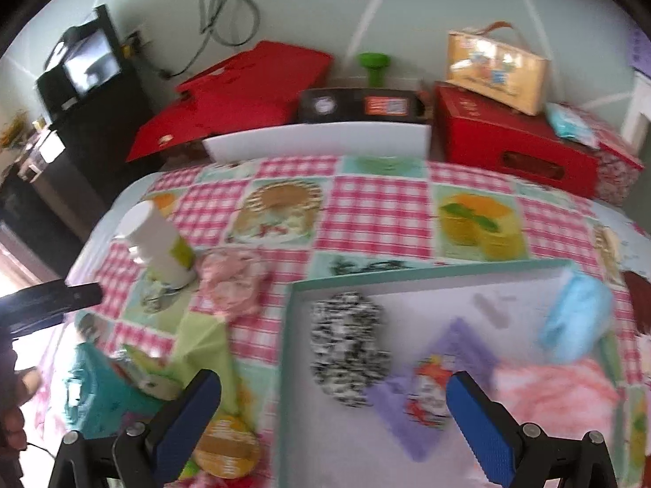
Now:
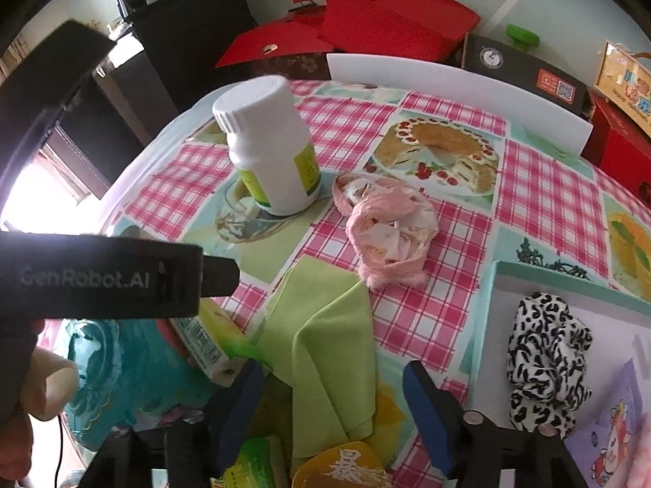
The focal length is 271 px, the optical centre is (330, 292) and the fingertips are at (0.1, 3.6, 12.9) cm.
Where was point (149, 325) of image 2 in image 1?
[108, 367]
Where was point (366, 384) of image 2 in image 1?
[228, 381]
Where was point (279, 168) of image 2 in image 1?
[164, 260]
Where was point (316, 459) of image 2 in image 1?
[204, 428]
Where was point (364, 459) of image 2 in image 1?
[234, 425]
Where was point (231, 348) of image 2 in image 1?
[154, 374]
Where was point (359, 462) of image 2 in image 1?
[231, 427]
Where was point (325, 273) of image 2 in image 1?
[200, 320]
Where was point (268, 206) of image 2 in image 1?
[168, 285]
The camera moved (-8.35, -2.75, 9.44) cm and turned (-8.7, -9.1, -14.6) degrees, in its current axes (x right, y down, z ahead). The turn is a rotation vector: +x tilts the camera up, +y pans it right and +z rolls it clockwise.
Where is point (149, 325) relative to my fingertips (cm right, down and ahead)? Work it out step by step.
Match in image 1: (108, 367)
Lens distortion: noticeable, but triangulation still works here
Without the rotation = (108, 367) rotated by (8.7, 9.1, 14.6) degrees = (169, 273)
Parallax in y = 273 − 325 = -52 px
Pixels from centre = 273 − 292 = -19 px
Depth = (focal length × move down − pixels from centre × move ahead) ÷ parallax = (271 × (-2.75) − (-19) × 9.44) ÷ (-52) = (-745.25 − (-179.36)) ÷ (-52) = -565.89 ÷ (-52) = 10.9 cm
Right of the camera ≈ -8.8 cm
Down from the camera ≈ 1.6 cm
Offset = (right, down, depth) − fingertips = (-8.8, 1.6, 10.9) − (0.1, 3.6, 12.9) = (-8.9, -2.0, -2.0) cm
Between the fingers? no
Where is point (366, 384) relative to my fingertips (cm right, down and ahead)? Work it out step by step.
Match in image 1: (228, 381)
Lens distortion: too large to triangulate
Depth ≈ 13.9 cm
Right of the camera ≈ 1.9 cm
Down from the camera ≈ 4.9 cm
Offset = (right, down, depth) − fingertips = (1.9, 4.9, 13.9) − (0.1, 3.6, 12.9) = (1.8, 1.3, 1.0) cm
Between the fingers? maybe
